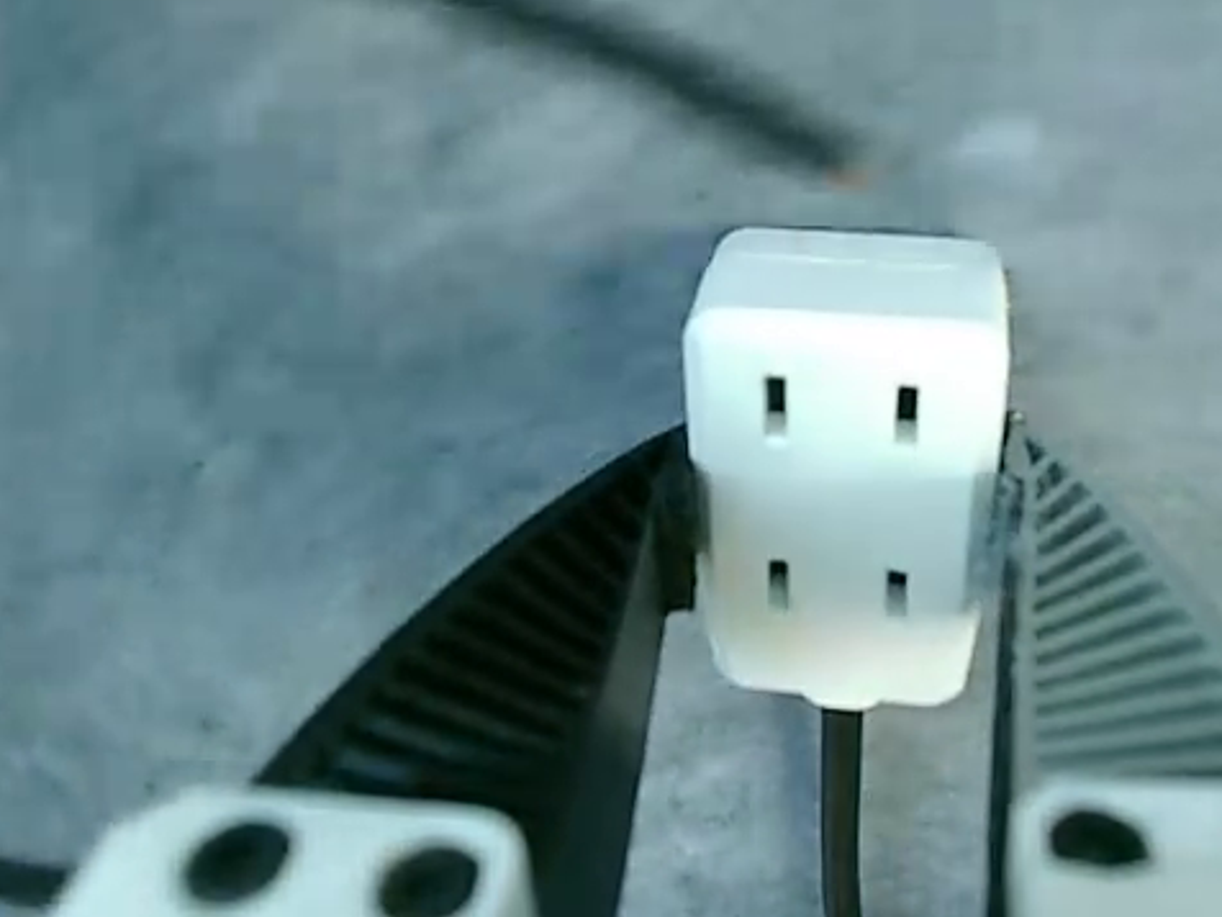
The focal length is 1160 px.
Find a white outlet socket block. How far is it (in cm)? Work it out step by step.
Position in the image: (843, 448)
Opposite edges: (697, 471), (997, 471)
Size in pixels = 997 - 697 = 300 px
True size ≈ 3.3 cm
Distance from the camera = focal length × true size / size in pixels = 1160 × 3.3 / 300 = 12.8 cm
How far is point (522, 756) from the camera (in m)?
0.088
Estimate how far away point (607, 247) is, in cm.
14.6
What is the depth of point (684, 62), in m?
0.133
